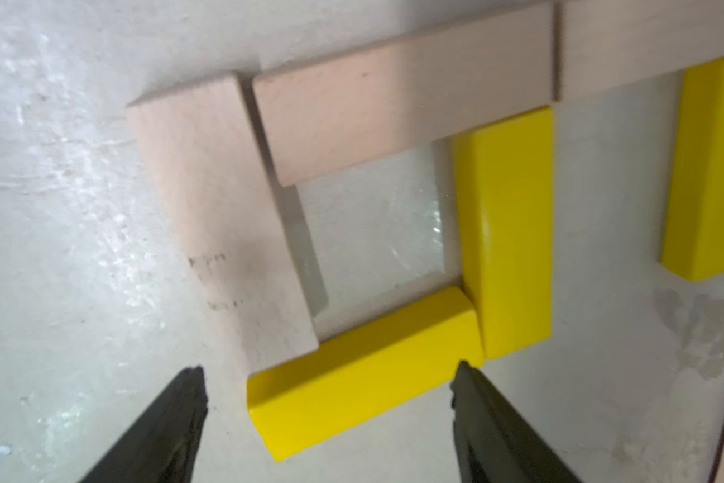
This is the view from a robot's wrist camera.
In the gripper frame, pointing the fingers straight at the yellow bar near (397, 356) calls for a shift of 2.4 cm to the right and 2.9 cm down.
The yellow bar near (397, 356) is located 5.3 cm from the end effector's fingertips.
